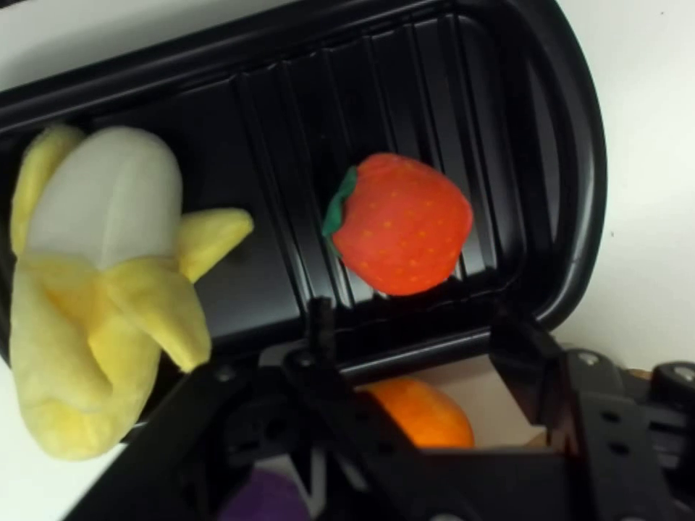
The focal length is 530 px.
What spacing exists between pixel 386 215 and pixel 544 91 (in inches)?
3.02

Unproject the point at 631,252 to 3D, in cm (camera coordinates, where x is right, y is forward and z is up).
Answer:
(13.0, 25.3, 0.3)

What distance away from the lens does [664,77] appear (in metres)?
0.232

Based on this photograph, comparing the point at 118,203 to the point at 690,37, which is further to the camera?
the point at 690,37

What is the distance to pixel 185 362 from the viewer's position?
181 millimetres

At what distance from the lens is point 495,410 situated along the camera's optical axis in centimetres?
27.1

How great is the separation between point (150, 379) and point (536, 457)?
157mm

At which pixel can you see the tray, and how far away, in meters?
[252, 180], 0.227 meters

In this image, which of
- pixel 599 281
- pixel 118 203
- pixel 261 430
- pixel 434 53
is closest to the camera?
pixel 261 430

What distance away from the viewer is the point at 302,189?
0.754 feet

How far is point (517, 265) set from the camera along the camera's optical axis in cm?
24.5

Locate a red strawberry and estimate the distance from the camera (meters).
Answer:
(405, 223), 0.189 meters

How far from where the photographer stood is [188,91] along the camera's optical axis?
21.4 centimetres

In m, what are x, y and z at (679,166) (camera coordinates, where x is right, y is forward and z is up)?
(0.144, 0.243, 0.041)

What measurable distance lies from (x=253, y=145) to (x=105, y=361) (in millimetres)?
104

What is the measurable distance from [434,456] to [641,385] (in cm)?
6.1

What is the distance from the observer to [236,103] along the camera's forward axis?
21.8 cm

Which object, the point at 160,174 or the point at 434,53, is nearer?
the point at 160,174

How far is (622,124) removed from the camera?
236 mm

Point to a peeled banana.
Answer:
[95,289]
